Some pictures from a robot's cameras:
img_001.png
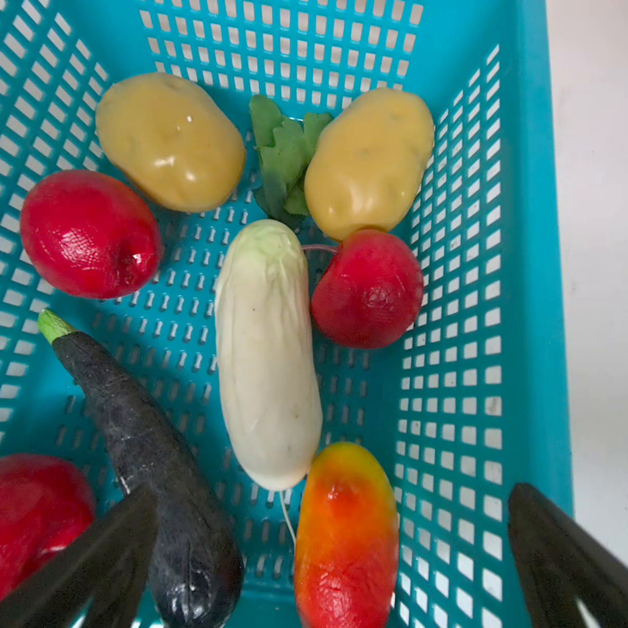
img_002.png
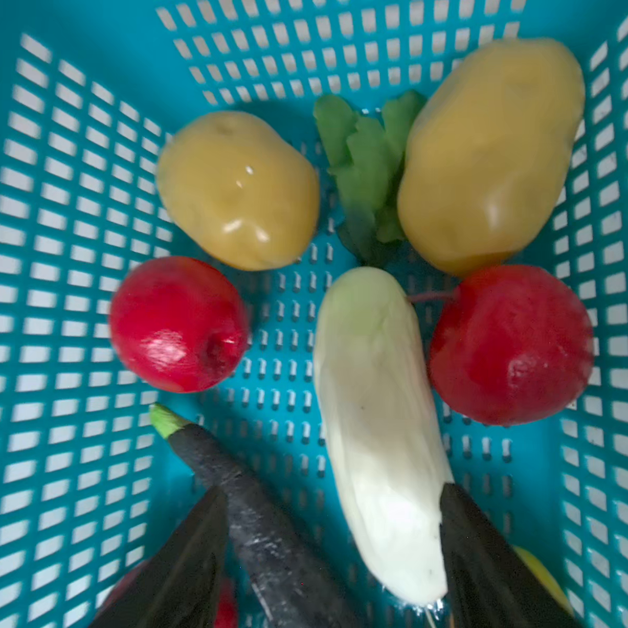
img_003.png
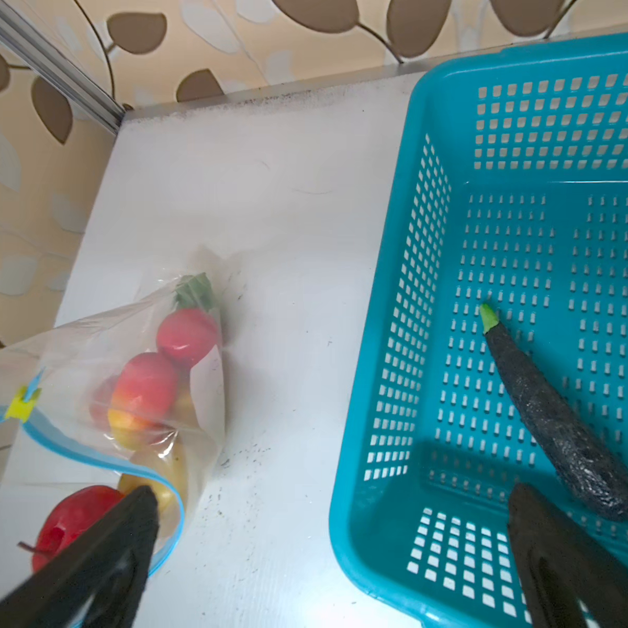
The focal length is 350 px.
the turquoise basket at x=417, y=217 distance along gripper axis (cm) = 21.7
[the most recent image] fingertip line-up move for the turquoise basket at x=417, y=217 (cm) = right: 7.0 and up: 2.0
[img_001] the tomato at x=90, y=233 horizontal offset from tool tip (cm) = left: 11.2
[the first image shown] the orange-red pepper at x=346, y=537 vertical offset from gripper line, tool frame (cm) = down: 6.2
